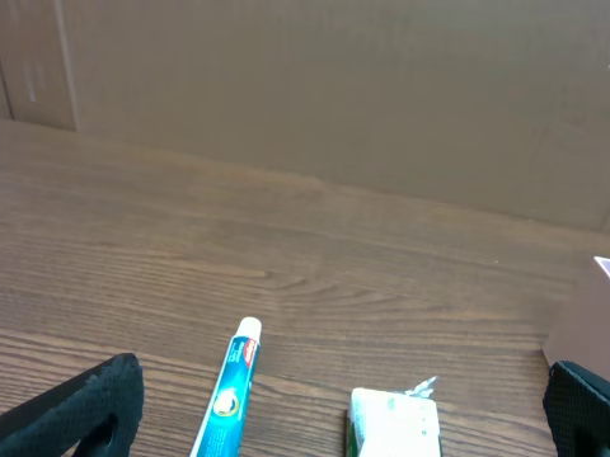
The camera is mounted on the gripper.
Give the lateral move that would center the gripper on the toothpaste tube seen at 231,404. Roughly is fine.

Left by 3 inches

Along the line the hand is pointing, how far ahead of the fingertips does the toothpaste tube seen at 231,404 lie? Roughly is fine.

4 inches

In the image, to point at the toothpaste tube seen at 231,404, up or down for the end effector?

Down

